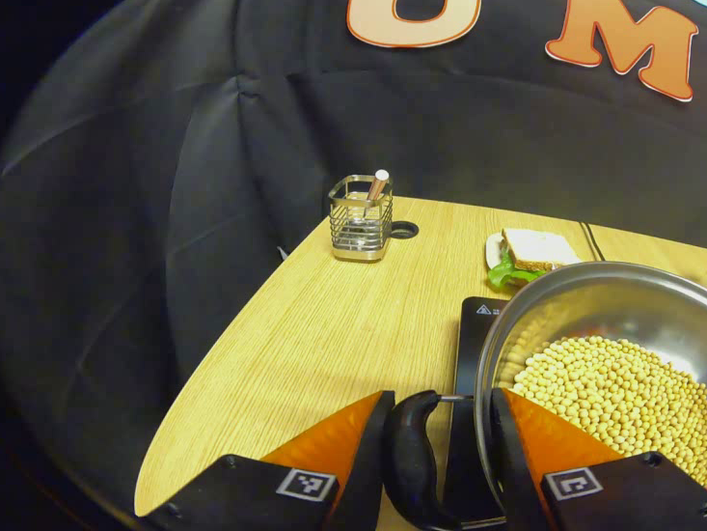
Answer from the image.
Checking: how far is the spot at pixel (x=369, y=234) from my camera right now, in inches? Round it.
15
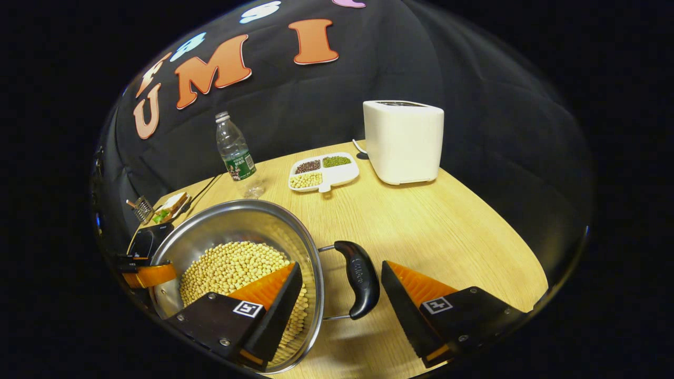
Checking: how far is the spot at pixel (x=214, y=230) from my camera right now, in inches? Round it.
8
